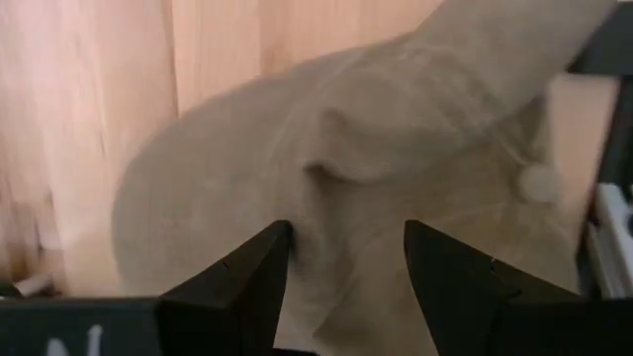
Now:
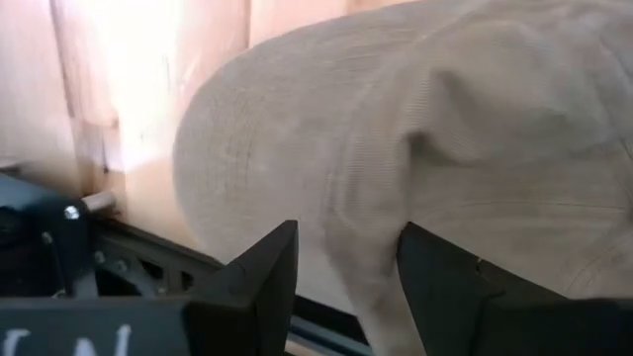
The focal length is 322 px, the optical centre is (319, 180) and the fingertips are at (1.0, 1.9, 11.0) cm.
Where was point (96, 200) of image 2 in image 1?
[32, 283]
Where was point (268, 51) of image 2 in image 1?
[193, 116]
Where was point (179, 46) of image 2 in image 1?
[110, 117]
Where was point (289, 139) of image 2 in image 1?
[223, 194]
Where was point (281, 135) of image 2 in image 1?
[215, 191]
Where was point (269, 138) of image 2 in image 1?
[204, 195]
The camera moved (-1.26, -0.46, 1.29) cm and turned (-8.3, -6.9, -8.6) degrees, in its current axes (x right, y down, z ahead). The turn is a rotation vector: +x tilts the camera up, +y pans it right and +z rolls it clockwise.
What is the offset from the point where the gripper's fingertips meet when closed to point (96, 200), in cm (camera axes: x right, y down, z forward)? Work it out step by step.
In image 1: (32, 283)
Lens distortion: small
Corrected for the turn = (32, 283) rotated by (8.3, 6.9, 8.6) degrees = (94, 191)
Shift in y = 191 - 200 = -9 px, too small to triangulate
Depth: about 21.9 cm
Right of the camera: about -15.4 cm
Down from the camera: about 1.3 cm
Offset = (right, down, depth) - fingertips = (-15.4, 1.3, 21.9) - (1.0, 1.9, 11.0) = (-16.4, -0.6, 10.9) cm
Between the fingers? no
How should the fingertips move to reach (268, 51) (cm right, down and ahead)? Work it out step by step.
In image 1: (193, 116)
Lens distortion: small
Corrected for the turn = (193, 116) rotated by (8.3, 6.9, 8.6) degrees = (246, 54)
Shift in x = 246 - 268 = -22 px
Pixels from centre = 246 - 319 = -73 px
Depth = (focal length * move right - pixels from centre * move ahead) / shift = (322 * (-1.26) - (-73) * 1.29) / (-22) = (-405.72 - (-94.17)) / (-22) = -311.55 / (-22) = 14.2 cm
Right of the camera = (x - centre x) * depth / focal length = (268 - 319) * 14.2 / 322 = -2.2 cm
Down from the camera = (y - centre y) * depth / focal length = (51 - 180) * 14.2 / 322 = -5.7 cm
Offset = (right, down, depth) - fingertips = (-2.2, -5.7, 14.2) - (1.0, 1.9, 11.0) = (-3.2, -7.6, 3.2) cm
Between the fingers? no
